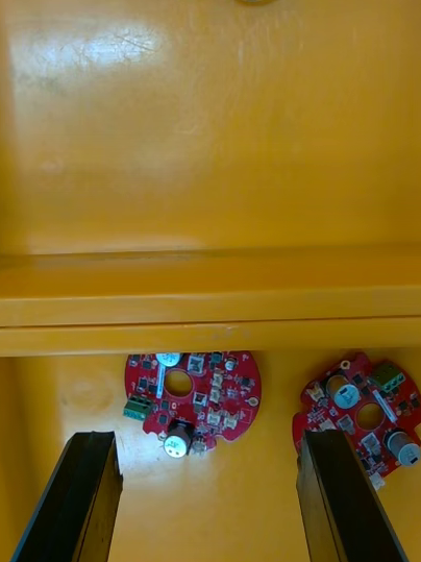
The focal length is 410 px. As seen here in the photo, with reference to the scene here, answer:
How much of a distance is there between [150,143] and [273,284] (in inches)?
4.35

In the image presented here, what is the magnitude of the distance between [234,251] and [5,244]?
14.4 cm

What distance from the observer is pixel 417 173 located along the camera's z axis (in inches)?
9.29

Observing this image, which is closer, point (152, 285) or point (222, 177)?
point (152, 285)

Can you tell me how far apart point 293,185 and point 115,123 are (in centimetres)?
11.1

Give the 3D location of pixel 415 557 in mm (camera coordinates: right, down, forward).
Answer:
(156, 210, 324)

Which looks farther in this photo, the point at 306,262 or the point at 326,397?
the point at 326,397

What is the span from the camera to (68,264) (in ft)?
0.80

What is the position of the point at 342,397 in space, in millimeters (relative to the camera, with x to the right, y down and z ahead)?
(80, 71, 254)

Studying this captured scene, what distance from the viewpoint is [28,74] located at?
0.735 feet

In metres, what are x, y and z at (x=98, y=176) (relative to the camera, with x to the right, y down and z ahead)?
(-0.067, -0.062, 0.242)

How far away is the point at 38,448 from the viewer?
11.90 inches

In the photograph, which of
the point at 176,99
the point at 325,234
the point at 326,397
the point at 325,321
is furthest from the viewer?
the point at 326,397

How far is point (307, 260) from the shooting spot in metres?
0.23

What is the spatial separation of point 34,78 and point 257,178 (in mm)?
141

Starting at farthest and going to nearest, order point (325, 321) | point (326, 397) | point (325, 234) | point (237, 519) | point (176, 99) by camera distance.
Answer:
point (237, 519) → point (326, 397) → point (325, 234) → point (176, 99) → point (325, 321)

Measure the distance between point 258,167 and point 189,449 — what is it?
0.18 m

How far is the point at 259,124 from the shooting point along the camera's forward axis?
0.754ft

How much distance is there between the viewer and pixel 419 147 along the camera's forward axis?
231 millimetres

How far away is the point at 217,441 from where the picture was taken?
0.29 m

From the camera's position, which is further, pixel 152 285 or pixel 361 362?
pixel 361 362

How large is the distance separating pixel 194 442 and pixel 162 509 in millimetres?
74

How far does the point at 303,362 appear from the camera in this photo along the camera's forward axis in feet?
0.90
